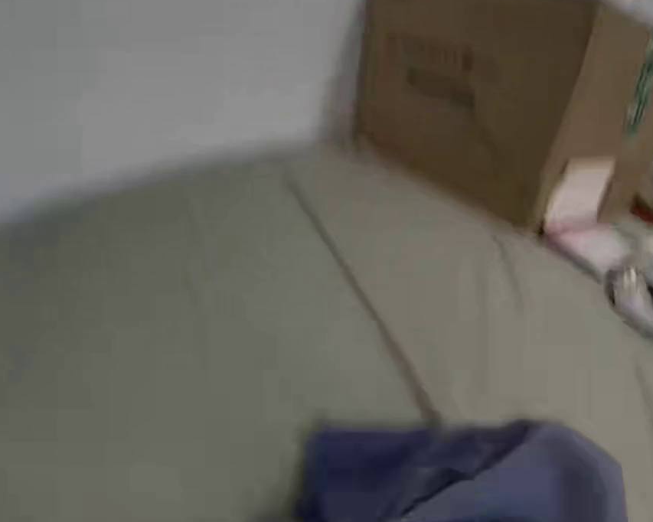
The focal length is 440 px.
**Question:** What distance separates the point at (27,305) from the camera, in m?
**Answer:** 0.529 m

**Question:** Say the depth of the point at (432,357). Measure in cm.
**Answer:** 47.7 cm

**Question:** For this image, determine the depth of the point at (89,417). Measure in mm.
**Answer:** 383 mm

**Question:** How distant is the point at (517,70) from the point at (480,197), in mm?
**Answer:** 269 mm

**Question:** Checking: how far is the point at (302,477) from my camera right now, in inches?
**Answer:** 13.5 in

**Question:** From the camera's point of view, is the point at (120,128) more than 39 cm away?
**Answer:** Yes

